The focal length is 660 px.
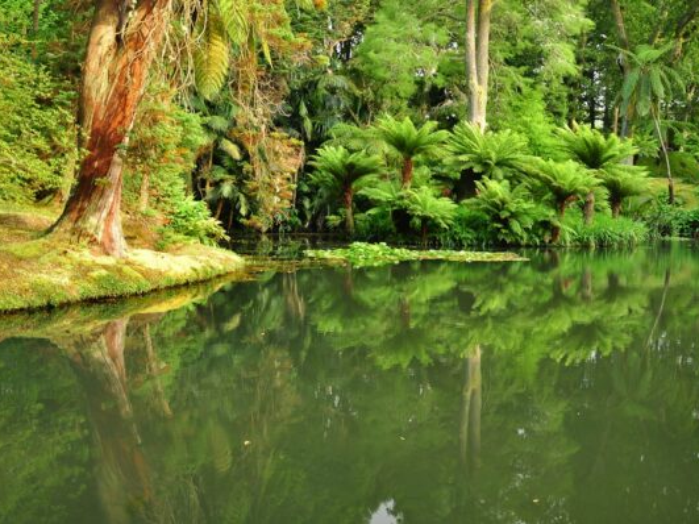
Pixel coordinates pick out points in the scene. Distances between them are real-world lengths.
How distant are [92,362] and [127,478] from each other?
2067 millimetres

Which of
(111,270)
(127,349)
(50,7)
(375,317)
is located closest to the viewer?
(127,349)

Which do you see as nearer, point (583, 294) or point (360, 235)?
point (583, 294)

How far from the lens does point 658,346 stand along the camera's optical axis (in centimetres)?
496

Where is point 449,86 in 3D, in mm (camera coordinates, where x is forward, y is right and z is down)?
(21347, 3252, -5713)

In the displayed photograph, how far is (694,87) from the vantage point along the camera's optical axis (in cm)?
3023

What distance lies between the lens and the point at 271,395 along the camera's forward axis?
12.3 feet

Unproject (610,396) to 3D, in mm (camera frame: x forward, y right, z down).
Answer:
(3693, 1465, 758)

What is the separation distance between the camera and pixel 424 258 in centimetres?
1249

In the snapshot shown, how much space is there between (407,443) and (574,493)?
30.9 inches

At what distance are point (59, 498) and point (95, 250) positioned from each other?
221 inches

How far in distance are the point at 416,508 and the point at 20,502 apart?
4.76ft

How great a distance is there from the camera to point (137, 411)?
11.3 feet

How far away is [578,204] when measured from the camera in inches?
673

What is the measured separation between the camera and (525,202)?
1514 cm

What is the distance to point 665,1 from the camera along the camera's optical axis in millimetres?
25325

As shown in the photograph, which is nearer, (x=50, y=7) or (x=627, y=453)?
(x=627, y=453)

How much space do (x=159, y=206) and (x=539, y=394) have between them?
8.63m

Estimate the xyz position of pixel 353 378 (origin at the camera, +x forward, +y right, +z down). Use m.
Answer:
(4.14, 0.02, 0.73)

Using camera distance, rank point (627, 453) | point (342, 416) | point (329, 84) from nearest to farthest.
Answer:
1. point (627, 453)
2. point (342, 416)
3. point (329, 84)

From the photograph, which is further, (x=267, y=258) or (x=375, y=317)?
(x=267, y=258)

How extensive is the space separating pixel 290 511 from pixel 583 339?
358 cm

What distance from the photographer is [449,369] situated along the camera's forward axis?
14.2 feet
